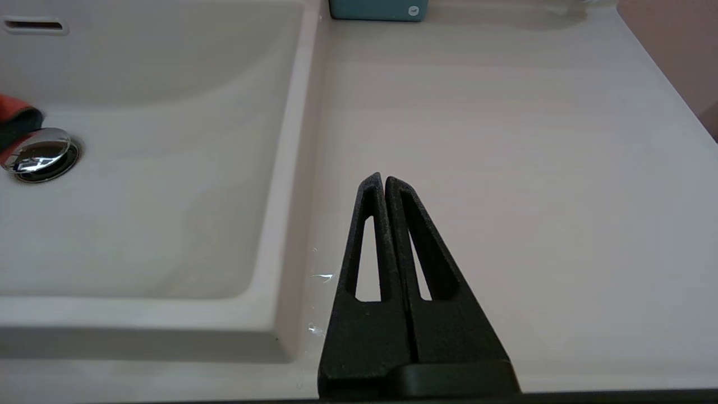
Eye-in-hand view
The point at [645, 312] vs the counter @ [505, 141], which is nearer the lens?
the point at [645, 312]
The point at [625, 168] vs the point at [19, 380], which is nearer the lens?
the point at [19, 380]
The point at [323, 139] vs the point at [556, 356], which is nearer the lens?
the point at [556, 356]
From this vantage point, how far off is the point at [569, 154]? A rough figure will do.
approximately 32 centimeters
Guess how far the point at [409, 97] is from the lens. A rough figure will do.
approximately 36 centimeters
Report the point-to-point distance between the point at [19, 380] and the counter @ [505, 141]. A rough figure will do.
approximately 41 centimeters
